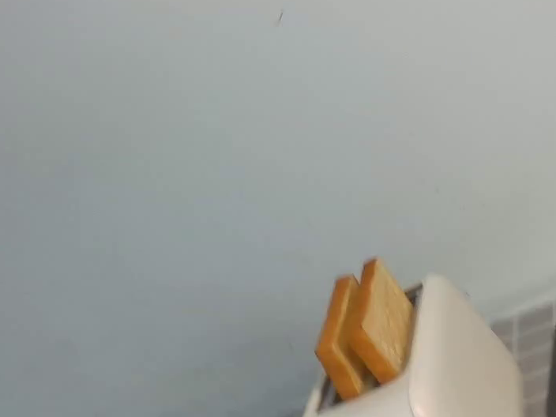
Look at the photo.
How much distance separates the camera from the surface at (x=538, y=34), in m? About 0.70 meters
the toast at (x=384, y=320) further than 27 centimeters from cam Yes
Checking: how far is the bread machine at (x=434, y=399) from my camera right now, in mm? About 522 millimeters
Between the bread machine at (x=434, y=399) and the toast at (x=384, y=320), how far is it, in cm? About 8 centimeters
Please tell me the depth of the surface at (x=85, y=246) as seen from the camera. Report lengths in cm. About 97 centimeters
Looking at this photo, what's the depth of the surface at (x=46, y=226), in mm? About 973 millimeters
